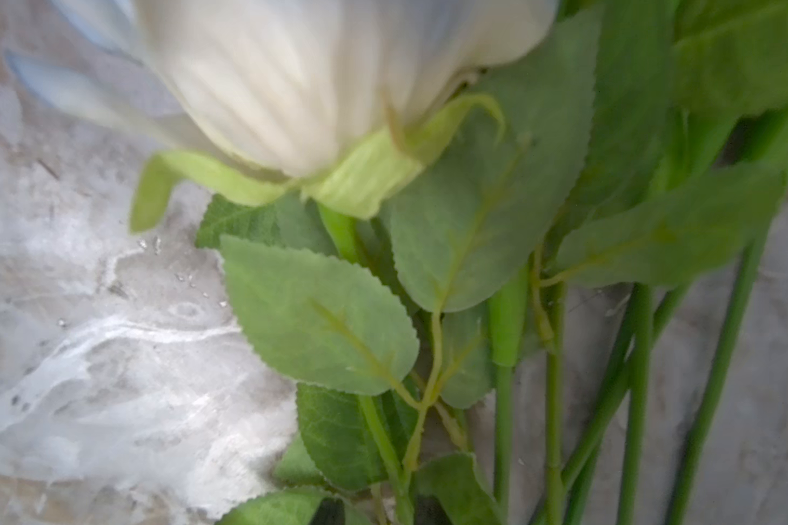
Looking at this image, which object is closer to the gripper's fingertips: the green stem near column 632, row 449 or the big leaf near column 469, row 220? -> big leaf
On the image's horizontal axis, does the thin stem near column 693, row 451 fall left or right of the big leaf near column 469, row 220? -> right
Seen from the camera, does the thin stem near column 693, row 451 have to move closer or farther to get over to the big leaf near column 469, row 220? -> closer
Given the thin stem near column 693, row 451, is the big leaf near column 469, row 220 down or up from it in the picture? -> up
